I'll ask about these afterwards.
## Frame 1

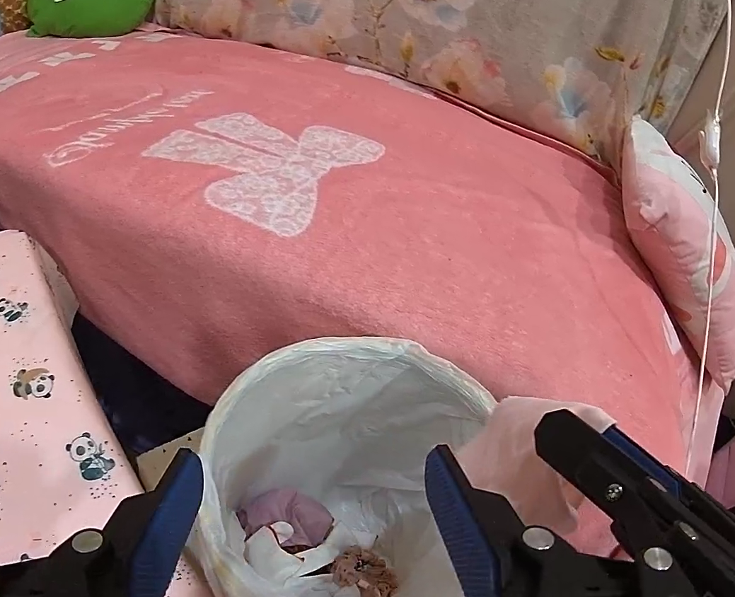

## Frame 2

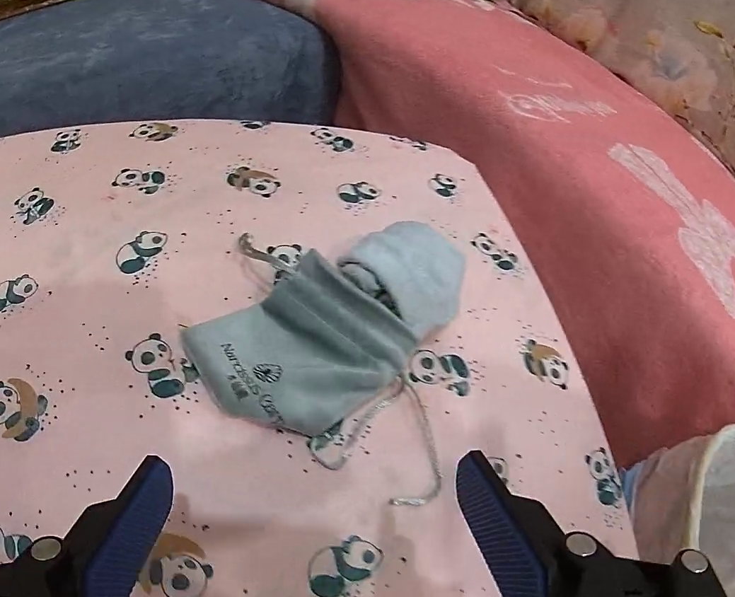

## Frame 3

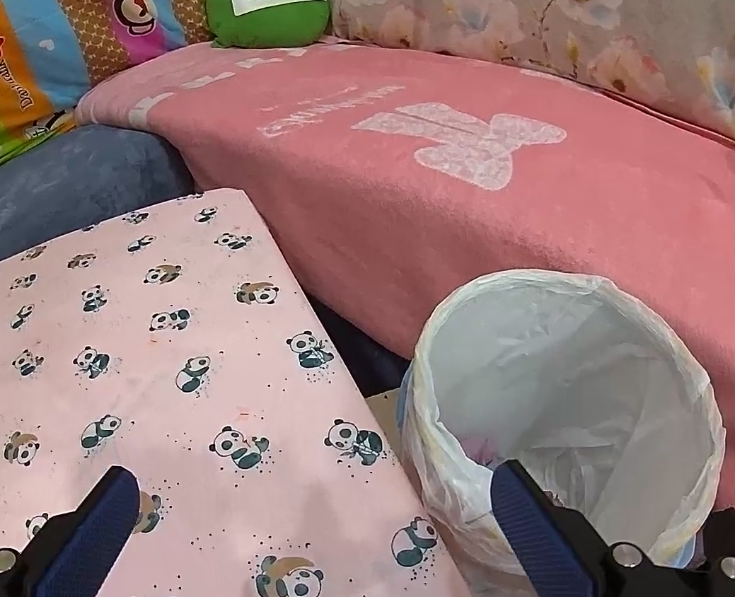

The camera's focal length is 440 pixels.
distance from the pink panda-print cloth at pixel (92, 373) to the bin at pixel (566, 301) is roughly 39.2 centimeters
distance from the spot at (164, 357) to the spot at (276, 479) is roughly 13.4 centimeters
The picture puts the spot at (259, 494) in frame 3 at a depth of 22.2 centimeters.
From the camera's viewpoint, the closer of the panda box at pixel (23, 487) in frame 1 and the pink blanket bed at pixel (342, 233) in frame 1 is the panda box.
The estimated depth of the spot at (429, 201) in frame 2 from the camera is 31.2 centimeters.
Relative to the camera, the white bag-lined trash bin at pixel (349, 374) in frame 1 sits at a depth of 35.3 centimeters.
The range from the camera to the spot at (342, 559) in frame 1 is 37.5 centimeters.
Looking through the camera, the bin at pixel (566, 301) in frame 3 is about 35.0 centimeters away.
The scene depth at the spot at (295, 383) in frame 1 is 33.5 centimeters.
